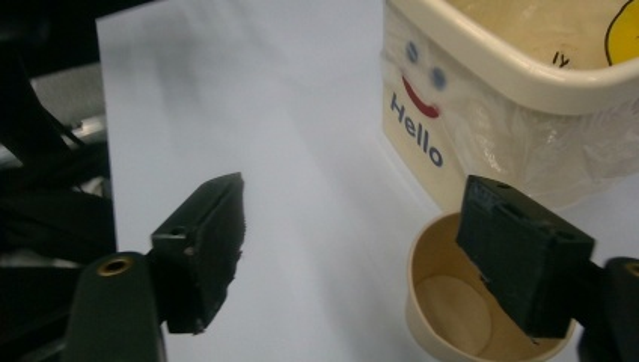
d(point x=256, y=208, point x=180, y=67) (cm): 23
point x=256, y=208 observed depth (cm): 28
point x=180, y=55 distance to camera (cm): 41
